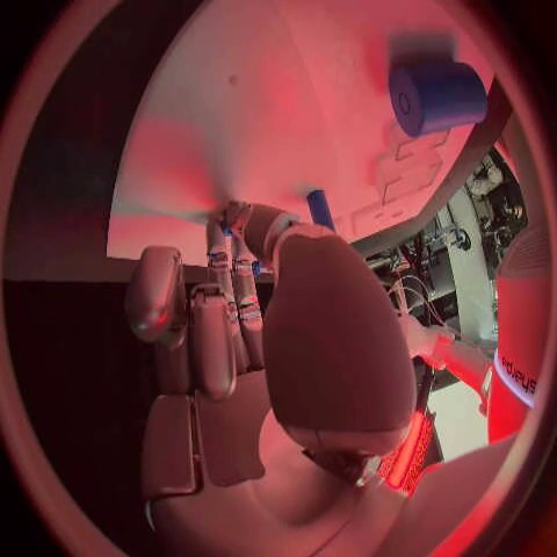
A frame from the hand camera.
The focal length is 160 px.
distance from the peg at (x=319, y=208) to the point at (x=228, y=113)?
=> 0.086 m
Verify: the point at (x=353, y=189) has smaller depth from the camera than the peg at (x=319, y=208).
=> No
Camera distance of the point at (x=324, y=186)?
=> 0.130 m
